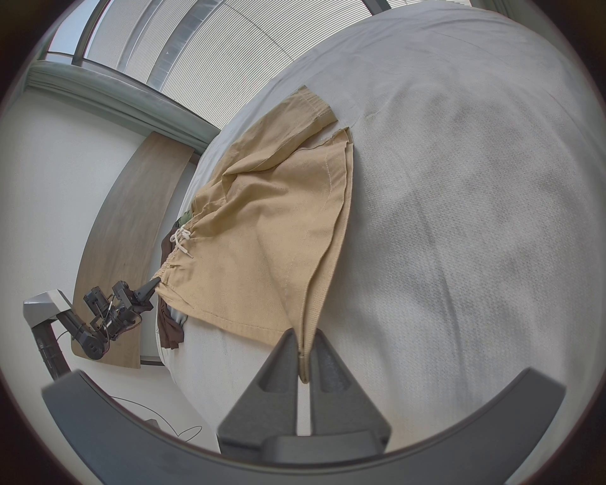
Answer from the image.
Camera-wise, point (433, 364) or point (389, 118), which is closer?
point (433, 364)

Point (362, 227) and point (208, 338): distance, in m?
0.310

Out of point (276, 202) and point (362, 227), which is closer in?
point (362, 227)

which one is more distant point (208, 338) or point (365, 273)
point (208, 338)

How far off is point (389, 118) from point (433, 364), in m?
0.213

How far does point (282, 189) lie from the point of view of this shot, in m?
0.181

